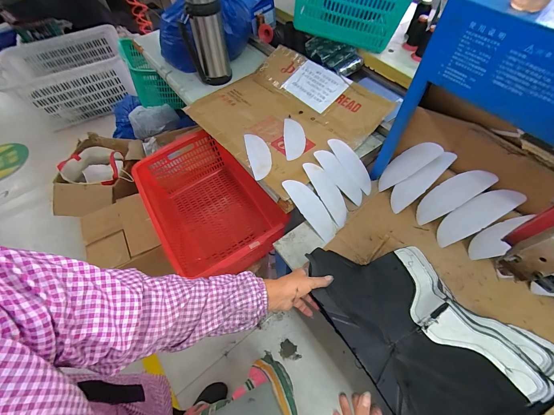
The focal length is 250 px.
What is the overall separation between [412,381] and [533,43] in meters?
0.55

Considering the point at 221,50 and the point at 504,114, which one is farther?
the point at 221,50

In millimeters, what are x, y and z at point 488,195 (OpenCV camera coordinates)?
(474, -26, 565)

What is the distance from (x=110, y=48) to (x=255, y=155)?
1.96 m

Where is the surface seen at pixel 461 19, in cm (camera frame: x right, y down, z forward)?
(29.4, -30.1, 40.3)

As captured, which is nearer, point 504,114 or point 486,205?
point 504,114

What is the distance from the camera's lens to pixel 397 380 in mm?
435

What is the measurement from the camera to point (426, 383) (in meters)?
0.42

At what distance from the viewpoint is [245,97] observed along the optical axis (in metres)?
0.91

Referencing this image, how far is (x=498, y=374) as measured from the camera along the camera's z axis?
382 millimetres

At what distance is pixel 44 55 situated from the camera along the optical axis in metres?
1.92

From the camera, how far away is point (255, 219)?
1.13 meters

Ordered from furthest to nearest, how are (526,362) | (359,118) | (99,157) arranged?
(99,157), (359,118), (526,362)

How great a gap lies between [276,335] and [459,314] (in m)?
0.90

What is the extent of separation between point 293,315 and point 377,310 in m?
0.80

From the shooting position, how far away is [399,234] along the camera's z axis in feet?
2.19

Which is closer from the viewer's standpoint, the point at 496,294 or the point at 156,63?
the point at 496,294

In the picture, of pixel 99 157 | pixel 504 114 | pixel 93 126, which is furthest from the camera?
pixel 93 126

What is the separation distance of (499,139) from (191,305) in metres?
0.65

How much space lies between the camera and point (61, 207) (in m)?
1.23

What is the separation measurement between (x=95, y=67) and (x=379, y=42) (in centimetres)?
182.9

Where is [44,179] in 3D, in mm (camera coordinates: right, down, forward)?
(-1670, -200, 1815)

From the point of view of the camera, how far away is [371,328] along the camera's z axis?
45.8 centimetres
